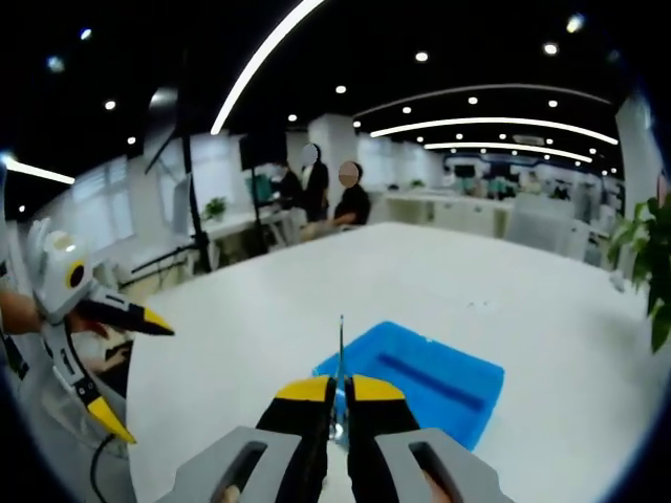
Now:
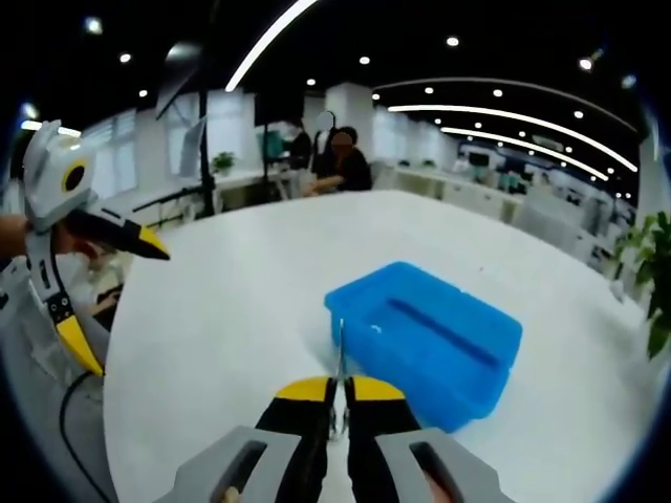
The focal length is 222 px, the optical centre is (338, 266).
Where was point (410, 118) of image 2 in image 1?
[393, 141]
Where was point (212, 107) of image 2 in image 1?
[200, 151]
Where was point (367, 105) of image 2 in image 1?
[350, 134]
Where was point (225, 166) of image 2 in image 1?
[218, 211]
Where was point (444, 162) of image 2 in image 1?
[431, 180]
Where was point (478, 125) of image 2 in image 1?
[459, 136]
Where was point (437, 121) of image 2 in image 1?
[419, 139]
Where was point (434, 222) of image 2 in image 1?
[424, 256]
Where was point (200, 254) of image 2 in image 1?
[202, 317]
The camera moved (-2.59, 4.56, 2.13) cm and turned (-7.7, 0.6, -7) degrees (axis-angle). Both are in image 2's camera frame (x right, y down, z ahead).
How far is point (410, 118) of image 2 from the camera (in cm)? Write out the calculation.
Same point in image 1: (393, 141)
Lens distortion: too large to triangulate
Depth by eye ≈ 399.0 cm
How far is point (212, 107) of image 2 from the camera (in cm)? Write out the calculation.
Same point in image 1: (200, 151)
Lens distortion: too large to triangulate
Depth by eye ≈ 269.2 cm
